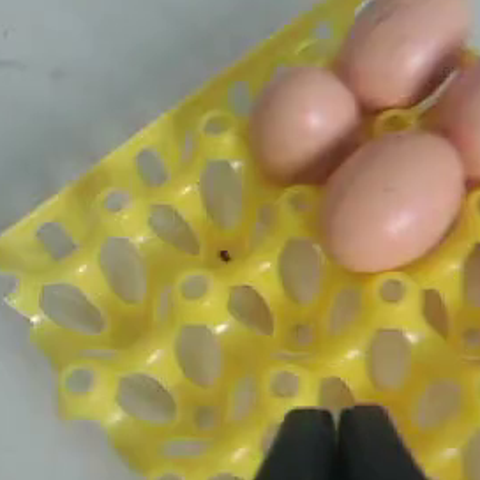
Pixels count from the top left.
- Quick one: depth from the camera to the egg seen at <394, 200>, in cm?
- Roughly 27.8 centimetres
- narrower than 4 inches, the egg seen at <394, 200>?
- Yep
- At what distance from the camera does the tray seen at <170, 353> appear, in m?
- Roughly 0.290 metres
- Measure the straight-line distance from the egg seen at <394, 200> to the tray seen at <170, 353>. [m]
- Roughly 0.090 metres
